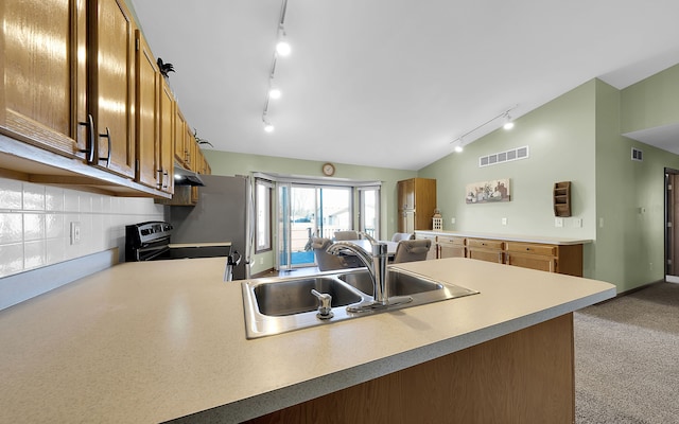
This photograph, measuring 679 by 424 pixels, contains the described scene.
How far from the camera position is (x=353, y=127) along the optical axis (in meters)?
4.11

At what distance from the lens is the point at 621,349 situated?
7.42 feet

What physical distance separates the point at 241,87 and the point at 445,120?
9.73 ft

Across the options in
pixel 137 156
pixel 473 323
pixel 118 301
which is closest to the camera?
pixel 473 323

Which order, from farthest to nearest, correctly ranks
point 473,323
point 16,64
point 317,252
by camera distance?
1. point 317,252
2. point 473,323
3. point 16,64

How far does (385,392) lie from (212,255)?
2127mm

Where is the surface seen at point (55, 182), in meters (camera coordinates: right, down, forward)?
(-1.09, -0.11, 0.99)

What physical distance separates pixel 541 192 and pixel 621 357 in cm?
235

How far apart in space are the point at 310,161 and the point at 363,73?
2.56m

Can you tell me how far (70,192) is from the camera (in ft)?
4.01

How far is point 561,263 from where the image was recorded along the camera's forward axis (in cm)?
305

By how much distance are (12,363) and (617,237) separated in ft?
17.7

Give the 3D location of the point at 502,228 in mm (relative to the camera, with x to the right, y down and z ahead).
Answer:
(2736, 276, 4348)

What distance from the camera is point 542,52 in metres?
2.79

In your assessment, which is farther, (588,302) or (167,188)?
(167,188)

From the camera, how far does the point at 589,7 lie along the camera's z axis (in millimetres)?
2336

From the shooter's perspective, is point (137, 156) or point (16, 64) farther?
point (137, 156)

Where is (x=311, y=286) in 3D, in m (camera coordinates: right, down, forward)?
(-0.14, 0.37, 1.27)

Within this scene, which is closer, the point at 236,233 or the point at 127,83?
the point at 127,83

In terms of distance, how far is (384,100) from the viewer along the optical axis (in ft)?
11.3

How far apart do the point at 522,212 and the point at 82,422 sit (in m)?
4.91

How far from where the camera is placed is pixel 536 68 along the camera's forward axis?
302cm

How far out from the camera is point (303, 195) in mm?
5895
